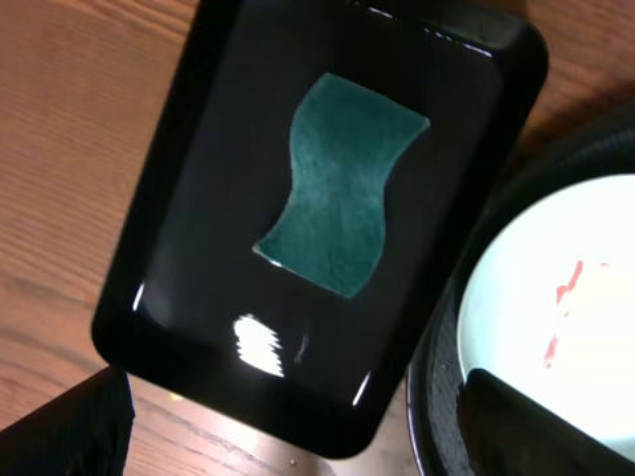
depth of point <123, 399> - 3.6 in
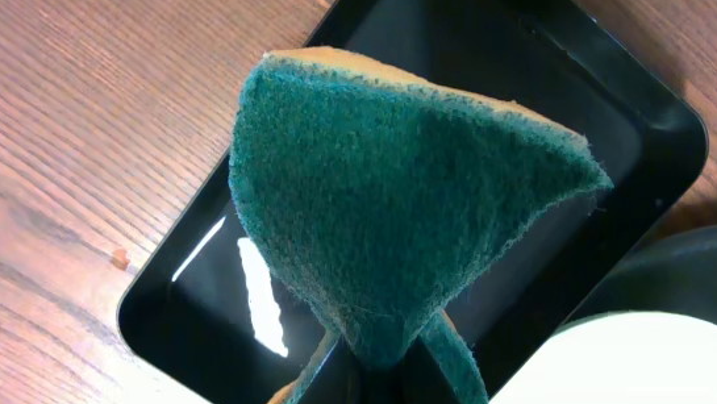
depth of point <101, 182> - 10.0 in
